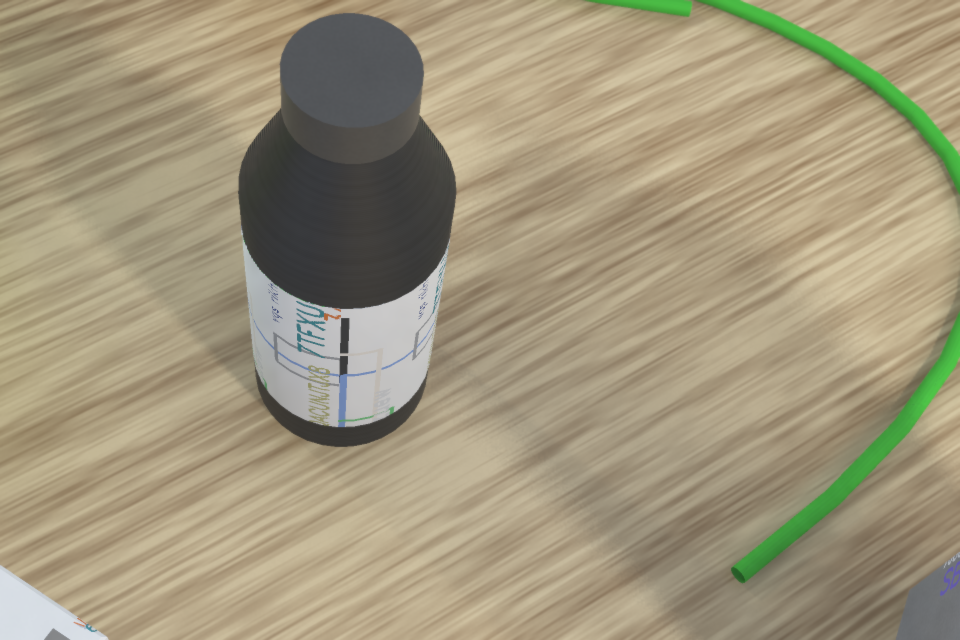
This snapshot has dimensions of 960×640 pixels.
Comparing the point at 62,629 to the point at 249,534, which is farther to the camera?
the point at 249,534

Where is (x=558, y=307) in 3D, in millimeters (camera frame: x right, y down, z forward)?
(25, -4, 425)

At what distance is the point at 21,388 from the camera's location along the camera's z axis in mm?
393

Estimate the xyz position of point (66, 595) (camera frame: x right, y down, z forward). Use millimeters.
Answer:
(-112, 75, 366)

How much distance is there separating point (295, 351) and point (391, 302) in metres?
0.037

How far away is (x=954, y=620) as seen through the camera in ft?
1.120

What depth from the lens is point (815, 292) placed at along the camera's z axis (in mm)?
437

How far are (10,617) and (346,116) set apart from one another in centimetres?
12.9

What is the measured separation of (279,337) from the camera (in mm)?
345

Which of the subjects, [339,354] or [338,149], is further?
[339,354]

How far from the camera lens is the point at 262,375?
0.380m

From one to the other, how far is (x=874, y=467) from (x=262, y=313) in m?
0.191

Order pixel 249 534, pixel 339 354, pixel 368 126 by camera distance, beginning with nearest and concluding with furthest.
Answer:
1. pixel 368 126
2. pixel 339 354
3. pixel 249 534

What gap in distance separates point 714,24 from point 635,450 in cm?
17.1

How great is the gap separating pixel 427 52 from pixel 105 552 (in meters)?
0.201

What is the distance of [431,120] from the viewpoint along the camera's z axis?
1.487 feet

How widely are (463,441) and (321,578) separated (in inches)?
2.30

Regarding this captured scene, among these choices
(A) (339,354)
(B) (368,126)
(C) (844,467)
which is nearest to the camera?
(B) (368,126)

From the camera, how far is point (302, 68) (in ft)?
0.920

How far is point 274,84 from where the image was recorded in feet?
1.488

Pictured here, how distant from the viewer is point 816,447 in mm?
411

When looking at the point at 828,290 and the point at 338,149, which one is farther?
the point at 828,290

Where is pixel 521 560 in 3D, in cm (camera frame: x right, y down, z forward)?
(1.2, 6.8, 38.5)
